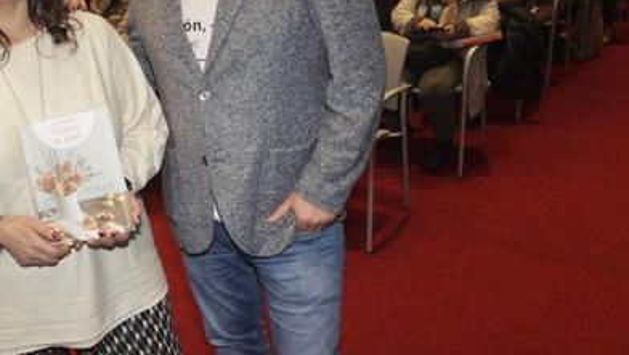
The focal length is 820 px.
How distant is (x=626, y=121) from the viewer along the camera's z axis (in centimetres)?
610

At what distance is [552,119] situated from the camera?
6145 mm

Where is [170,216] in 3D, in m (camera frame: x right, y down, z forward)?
(-0.36, 0.10, 2.02)

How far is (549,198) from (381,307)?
62.8 inches

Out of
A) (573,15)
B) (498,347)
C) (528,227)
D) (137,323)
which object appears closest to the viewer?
(137,323)

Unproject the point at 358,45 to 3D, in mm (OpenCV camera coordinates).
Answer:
(91, -284, 1801)

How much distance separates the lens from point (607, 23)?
27.9 ft

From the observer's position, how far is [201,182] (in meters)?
1.90

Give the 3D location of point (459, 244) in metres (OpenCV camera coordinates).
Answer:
(0.68, 0.32, 4.18)

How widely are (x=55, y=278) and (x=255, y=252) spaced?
0.48 m

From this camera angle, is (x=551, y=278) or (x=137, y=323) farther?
(x=551, y=278)

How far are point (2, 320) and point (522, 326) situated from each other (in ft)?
7.69

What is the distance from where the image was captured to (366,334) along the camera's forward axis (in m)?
3.38

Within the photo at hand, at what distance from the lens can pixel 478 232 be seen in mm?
4330

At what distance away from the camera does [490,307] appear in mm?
3602

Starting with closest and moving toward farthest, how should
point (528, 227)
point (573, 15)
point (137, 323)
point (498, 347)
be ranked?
point (137, 323)
point (498, 347)
point (528, 227)
point (573, 15)

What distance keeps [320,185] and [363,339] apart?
1.63m

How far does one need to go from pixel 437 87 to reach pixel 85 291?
3.50 meters

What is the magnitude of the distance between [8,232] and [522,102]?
17.8ft

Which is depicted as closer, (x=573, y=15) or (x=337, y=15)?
(x=337, y=15)

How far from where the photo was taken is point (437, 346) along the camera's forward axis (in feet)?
10.9

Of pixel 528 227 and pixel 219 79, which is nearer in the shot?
pixel 219 79

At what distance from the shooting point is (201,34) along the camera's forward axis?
6.04ft
